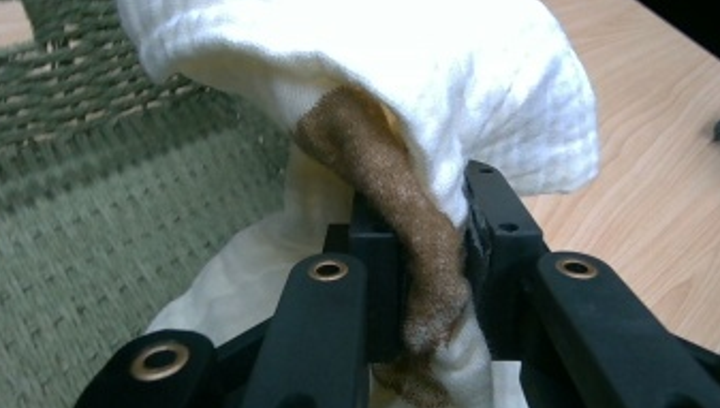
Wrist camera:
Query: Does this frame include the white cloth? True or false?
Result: True
